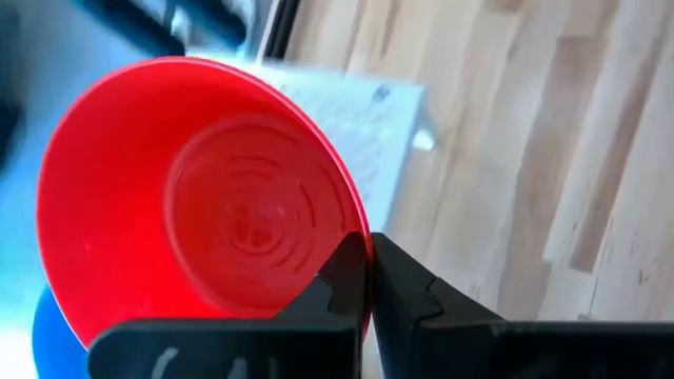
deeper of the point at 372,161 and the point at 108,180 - the point at 372,161
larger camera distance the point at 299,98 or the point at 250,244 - the point at 299,98
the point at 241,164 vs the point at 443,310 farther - the point at 241,164
